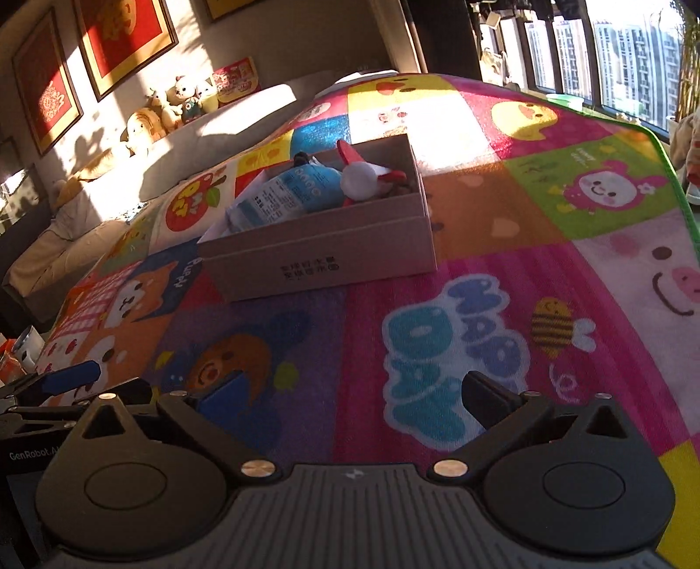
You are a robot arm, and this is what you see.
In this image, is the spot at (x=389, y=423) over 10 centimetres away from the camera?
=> yes
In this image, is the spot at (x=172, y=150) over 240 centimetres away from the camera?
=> no
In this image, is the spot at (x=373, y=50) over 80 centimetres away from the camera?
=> yes
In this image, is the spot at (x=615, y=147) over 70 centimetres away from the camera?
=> no
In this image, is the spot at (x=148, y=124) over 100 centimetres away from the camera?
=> yes
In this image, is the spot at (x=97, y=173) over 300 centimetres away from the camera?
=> no
